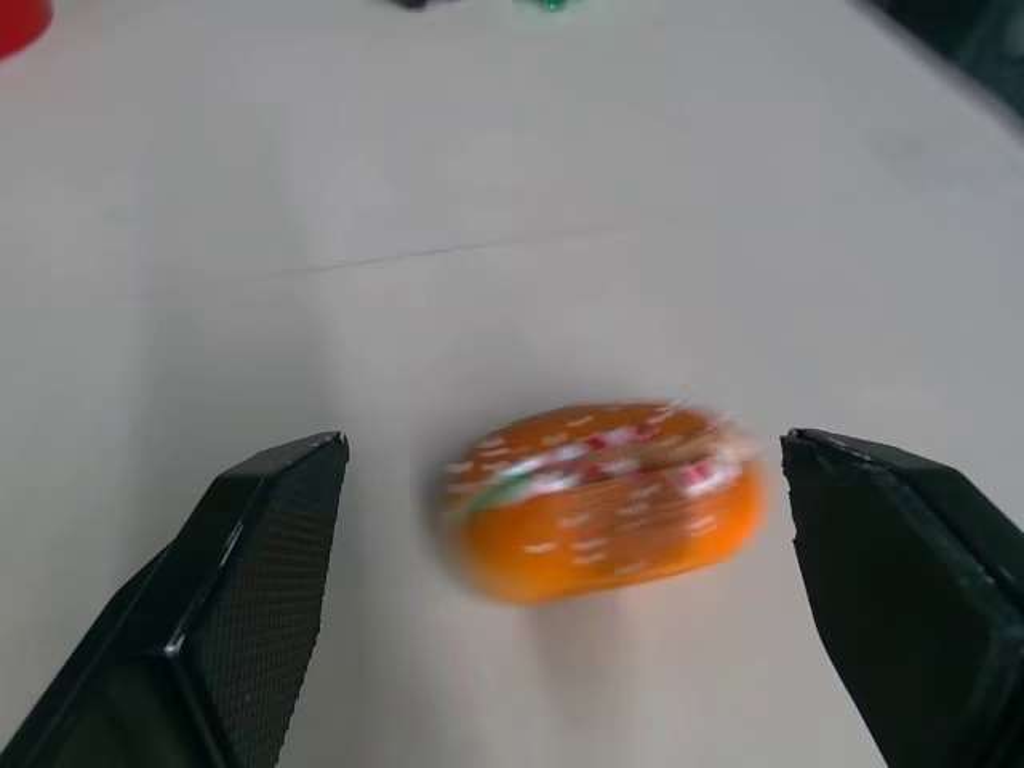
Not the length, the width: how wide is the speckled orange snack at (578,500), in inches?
1.7in
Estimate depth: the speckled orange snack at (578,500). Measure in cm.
Looks like 14.3cm.
